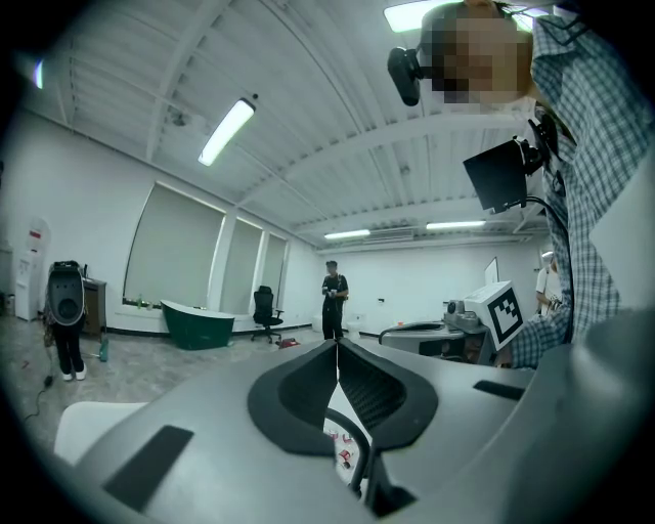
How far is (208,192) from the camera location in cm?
270.3

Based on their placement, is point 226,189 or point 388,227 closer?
point 226,189

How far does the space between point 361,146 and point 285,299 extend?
13.349 ft

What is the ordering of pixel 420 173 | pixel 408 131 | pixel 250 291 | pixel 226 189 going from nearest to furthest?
pixel 408 131 < pixel 420 173 < pixel 226 189 < pixel 250 291

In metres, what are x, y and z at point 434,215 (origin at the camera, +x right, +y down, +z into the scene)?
(2.424, -1.090, 3.113)

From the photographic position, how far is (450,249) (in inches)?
145.11

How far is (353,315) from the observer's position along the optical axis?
4.550m

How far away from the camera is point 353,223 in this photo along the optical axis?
3.727 metres

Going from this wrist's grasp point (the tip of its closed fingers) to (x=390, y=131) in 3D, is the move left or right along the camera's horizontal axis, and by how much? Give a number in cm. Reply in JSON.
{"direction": "right", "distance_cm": 70.5}

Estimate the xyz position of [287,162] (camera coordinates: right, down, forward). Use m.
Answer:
(-0.709, -1.650, 2.233)

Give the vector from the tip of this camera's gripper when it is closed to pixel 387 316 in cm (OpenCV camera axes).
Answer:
(168.5, 156.6, 416.6)

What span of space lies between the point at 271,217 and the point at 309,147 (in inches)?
91.64

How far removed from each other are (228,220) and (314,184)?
2184 mm

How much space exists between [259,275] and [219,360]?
7.470ft

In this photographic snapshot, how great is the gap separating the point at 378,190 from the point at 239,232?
3.266 meters

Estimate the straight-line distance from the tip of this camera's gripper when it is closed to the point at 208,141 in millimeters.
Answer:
2422

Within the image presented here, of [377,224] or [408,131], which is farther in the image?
[377,224]

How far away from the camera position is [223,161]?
6.818 ft

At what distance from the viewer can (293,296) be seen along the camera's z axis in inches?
180.83

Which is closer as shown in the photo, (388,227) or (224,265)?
(224,265)

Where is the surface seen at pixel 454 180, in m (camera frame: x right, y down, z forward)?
(2.204, -1.446, 2.099)

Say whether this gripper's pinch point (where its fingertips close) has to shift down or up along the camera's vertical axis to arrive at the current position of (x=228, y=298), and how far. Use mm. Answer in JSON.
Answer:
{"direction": "down", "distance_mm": 776}

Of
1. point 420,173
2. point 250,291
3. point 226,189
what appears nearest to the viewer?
point 420,173

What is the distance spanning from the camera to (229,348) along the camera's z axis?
2.329 m

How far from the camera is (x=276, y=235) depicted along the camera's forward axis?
4276mm

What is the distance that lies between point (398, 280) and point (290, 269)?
10.649ft

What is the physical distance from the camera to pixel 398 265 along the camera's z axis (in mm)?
4374
